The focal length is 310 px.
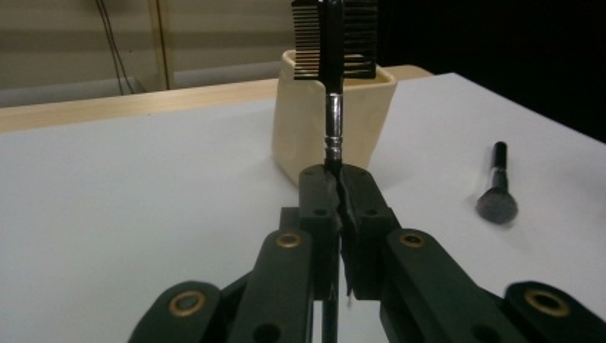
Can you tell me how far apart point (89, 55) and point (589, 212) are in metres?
1.480

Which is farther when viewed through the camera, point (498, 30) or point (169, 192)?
point (498, 30)

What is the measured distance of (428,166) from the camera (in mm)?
360

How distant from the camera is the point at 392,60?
1.454 m

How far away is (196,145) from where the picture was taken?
1.060 feet

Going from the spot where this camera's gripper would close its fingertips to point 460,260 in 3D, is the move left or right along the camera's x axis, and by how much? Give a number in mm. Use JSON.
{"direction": "right", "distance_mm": 123}

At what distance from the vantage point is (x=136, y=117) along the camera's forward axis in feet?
1.125

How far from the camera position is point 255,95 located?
47.3 cm

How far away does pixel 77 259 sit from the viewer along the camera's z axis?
8.10 inches

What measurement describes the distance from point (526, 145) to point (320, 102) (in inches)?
15.02

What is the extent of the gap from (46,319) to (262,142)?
0.231 m

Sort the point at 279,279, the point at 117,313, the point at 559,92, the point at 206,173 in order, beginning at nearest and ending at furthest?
the point at 279,279 < the point at 117,313 < the point at 206,173 < the point at 559,92

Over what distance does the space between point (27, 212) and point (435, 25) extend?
4.470 ft

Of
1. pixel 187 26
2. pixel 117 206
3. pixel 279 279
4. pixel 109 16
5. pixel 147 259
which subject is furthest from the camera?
pixel 187 26

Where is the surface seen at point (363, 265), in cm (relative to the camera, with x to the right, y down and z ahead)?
(1.5, 2.3, 7.7)

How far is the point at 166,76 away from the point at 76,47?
350mm

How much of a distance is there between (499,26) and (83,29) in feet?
4.733

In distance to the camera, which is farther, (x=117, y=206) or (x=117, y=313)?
(x=117, y=206)

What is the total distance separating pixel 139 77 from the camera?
1334 millimetres

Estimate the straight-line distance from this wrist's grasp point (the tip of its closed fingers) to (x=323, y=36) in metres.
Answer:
0.051

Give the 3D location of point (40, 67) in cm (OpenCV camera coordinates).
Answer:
(-93.9, -37.0, 110.3)

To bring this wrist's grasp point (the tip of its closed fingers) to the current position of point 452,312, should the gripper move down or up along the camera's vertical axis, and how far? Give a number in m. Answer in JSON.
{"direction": "down", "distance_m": 0.016}

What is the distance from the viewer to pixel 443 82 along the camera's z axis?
1.973 feet

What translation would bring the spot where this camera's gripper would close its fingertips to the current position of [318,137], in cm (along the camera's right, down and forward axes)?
(0.2, -3.3, 13.5)

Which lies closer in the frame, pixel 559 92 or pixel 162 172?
pixel 162 172

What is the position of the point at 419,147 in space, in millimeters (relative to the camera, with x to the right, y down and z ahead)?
(149, -29, 392)

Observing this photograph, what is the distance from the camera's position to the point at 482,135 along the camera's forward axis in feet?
1.470
